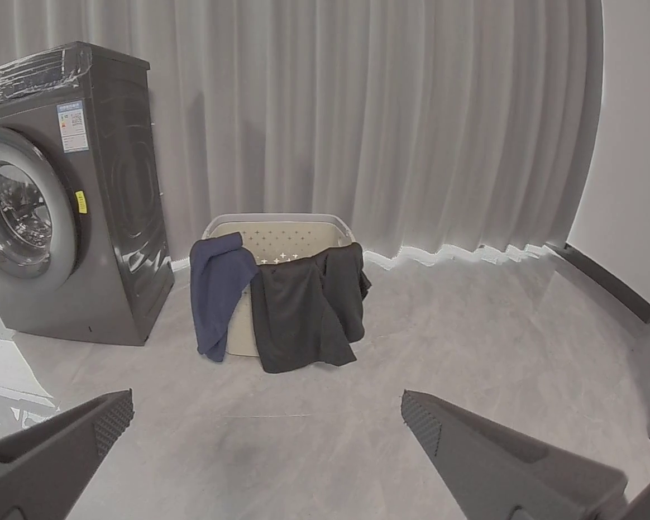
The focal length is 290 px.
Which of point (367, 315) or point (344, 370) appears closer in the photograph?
point (344, 370)

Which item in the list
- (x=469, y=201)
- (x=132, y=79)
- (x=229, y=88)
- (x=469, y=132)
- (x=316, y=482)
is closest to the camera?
(x=316, y=482)

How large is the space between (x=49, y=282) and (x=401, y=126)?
4.366ft

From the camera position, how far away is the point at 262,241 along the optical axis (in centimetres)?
87.5

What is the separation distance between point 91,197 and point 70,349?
54.0cm

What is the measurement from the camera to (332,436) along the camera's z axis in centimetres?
62.1

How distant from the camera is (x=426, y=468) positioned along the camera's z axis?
568 mm

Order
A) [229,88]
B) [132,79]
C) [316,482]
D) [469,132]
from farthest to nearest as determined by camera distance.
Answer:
[469,132], [229,88], [132,79], [316,482]

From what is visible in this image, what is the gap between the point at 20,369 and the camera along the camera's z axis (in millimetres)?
547

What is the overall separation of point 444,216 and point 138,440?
140.3 cm

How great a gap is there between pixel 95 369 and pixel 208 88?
99.9 cm

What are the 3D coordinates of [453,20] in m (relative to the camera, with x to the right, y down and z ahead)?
(0.573, -0.943, 0.948)

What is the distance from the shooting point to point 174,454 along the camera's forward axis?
511mm

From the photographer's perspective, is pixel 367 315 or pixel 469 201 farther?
pixel 469 201

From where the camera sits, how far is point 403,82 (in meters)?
1.037

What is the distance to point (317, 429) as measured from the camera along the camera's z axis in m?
0.632

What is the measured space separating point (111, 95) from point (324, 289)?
690 millimetres

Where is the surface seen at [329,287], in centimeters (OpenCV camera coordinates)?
(1.0, 6.2, 66.2)

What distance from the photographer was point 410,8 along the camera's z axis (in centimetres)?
88.8

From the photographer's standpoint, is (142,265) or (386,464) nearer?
(386,464)

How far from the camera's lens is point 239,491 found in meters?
0.477

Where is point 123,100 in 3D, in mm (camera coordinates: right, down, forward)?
(-501, -417, 568)

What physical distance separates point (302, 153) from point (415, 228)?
63.5cm
